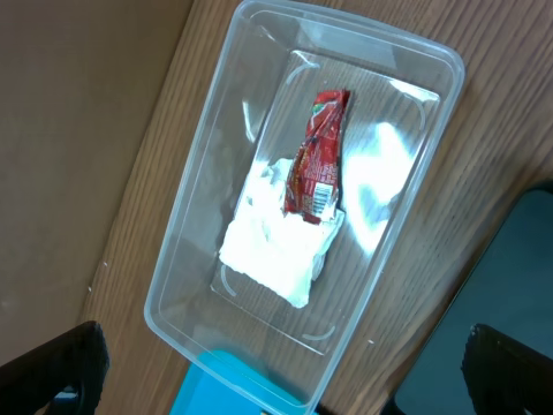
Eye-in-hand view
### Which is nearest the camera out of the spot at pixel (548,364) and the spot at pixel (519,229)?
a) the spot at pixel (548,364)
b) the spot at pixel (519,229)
a) the spot at pixel (548,364)

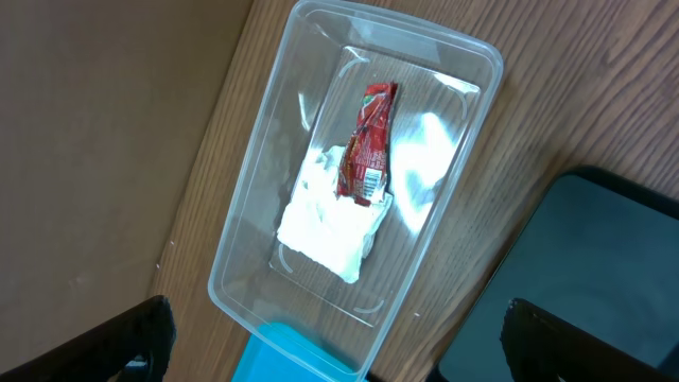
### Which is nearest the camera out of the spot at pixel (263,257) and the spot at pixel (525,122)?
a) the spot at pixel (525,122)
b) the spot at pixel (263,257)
a) the spot at pixel (525,122)

